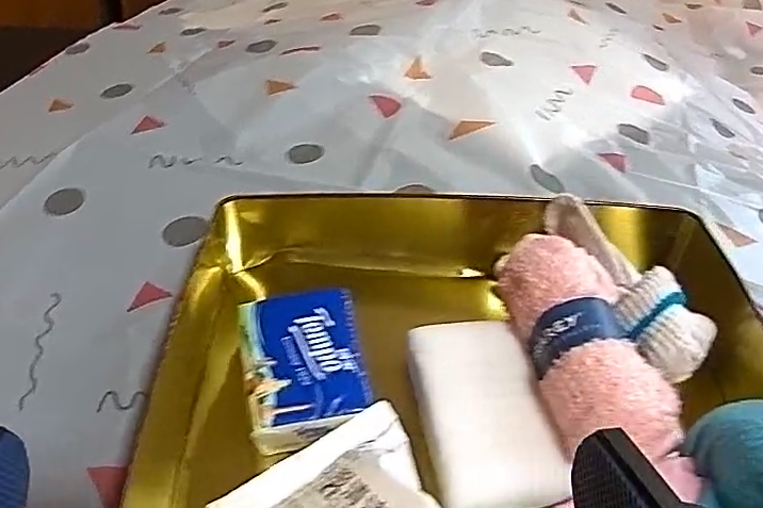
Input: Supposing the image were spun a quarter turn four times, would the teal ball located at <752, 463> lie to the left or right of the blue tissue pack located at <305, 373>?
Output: right
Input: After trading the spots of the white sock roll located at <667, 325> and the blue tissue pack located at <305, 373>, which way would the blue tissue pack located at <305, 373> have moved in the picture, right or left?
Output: right
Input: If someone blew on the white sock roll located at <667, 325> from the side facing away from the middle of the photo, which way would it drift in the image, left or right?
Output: left
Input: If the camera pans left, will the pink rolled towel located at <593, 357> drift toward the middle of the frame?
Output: no
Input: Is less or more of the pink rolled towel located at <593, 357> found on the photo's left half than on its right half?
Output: less
